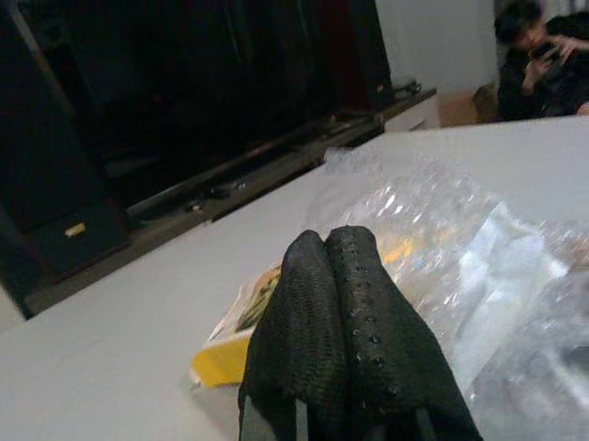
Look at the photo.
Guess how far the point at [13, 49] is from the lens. 88.5cm
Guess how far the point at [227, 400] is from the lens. 27.4cm
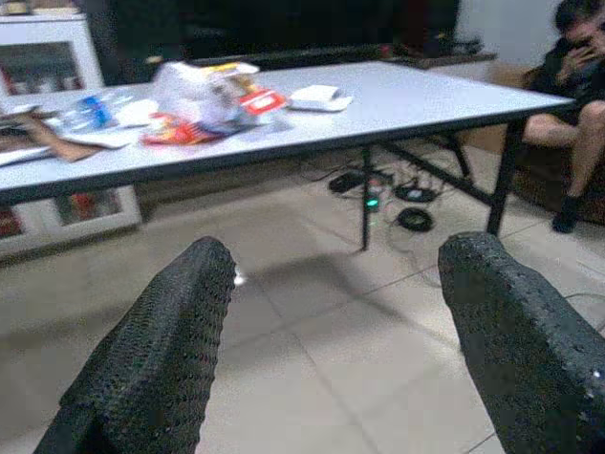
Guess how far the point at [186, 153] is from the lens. 54.4cm
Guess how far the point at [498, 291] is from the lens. 7.6cm
